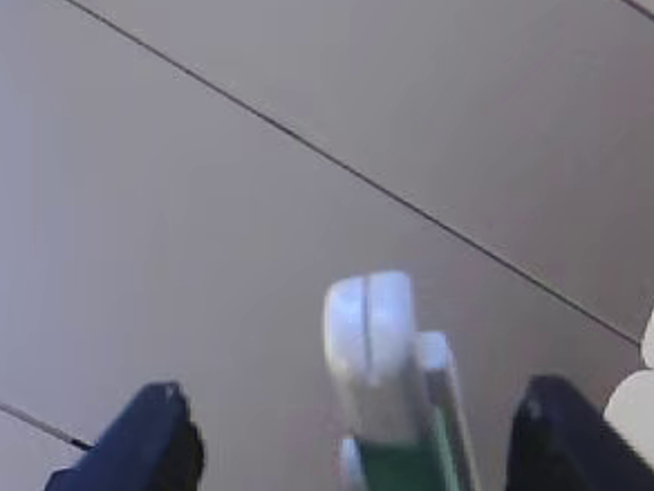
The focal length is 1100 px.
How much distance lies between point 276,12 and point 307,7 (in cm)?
3.8

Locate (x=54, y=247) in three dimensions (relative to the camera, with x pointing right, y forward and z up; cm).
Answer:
(-28.4, 115.8, -0.2)

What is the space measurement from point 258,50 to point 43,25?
232mm

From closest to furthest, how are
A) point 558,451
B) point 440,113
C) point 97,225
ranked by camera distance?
point 558,451 < point 97,225 < point 440,113

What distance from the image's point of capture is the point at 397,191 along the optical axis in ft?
4.210

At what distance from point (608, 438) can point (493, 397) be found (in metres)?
1.236

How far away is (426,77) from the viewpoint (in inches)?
50.82

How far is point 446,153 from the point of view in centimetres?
130.9

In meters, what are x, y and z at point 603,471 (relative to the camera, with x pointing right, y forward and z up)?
(0.024, 0.095, -0.019)

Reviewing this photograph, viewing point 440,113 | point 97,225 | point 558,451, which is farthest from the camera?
point 440,113

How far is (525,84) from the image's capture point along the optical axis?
1337mm

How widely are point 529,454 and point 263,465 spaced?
1.143 meters

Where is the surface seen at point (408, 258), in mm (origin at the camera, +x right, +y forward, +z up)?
(96, 1283, -16)

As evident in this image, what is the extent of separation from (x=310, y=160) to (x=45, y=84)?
296 mm

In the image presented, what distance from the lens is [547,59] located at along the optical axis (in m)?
1.344

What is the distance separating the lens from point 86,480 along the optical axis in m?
0.095

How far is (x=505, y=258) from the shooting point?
52.10 inches

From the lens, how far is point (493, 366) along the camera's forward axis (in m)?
1.316

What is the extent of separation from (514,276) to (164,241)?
16.49 inches

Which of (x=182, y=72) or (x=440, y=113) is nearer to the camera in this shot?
(x=182, y=72)

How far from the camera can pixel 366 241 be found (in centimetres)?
126.3

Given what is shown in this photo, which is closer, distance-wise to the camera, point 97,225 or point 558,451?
point 558,451
